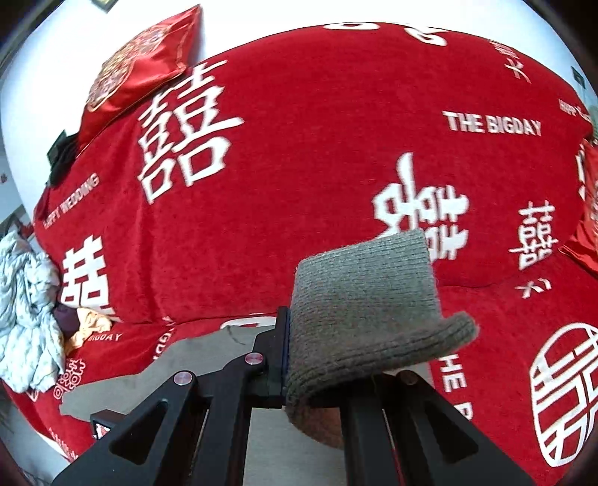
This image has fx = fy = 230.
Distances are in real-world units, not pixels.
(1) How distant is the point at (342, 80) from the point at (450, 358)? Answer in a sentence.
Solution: In the real scene, the point at (450, 358) and the point at (342, 80) are separated by 18.6 in, point to point.
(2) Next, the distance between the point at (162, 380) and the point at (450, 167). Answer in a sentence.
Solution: A string stretched from the point at (162, 380) to the point at (450, 167) would measure 26.3 in.
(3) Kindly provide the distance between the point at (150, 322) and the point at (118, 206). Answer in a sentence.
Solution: distance from the point at (150, 322) to the point at (118, 206) is roughly 12.5 in
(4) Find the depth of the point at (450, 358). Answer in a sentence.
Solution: The z-distance from the camera to the point at (450, 358) is 10.7 in.
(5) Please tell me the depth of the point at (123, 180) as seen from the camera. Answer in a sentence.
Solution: The point at (123, 180) lies at roughly 15.4 in from the camera.
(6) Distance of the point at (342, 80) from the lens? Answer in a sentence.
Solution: The range from the camera to the point at (342, 80) is 11.2 in.
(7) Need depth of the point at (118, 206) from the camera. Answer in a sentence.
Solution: By my estimate, the point at (118, 206) is 16.3 in from the camera.
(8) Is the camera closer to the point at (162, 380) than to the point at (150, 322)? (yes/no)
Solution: yes
